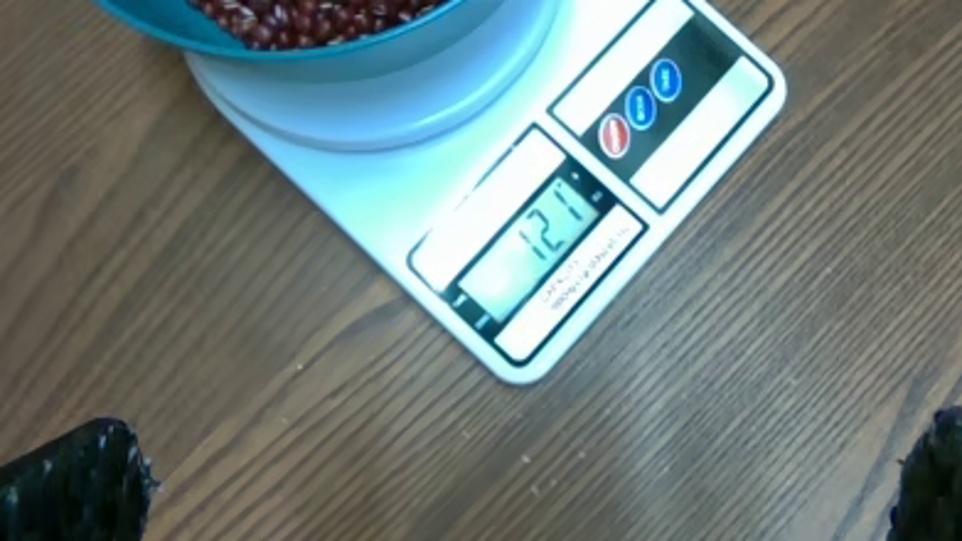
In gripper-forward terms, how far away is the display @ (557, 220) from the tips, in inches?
Estimated 6.9 inches.

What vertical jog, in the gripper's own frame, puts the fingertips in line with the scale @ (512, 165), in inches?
Go 1.8 inches down.

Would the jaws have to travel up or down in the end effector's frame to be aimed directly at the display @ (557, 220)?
It's down.

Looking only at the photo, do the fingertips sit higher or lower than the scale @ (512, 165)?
The fingertips are lower in the photo.

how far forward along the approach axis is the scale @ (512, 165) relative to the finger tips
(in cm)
It's 18.5 centimetres.

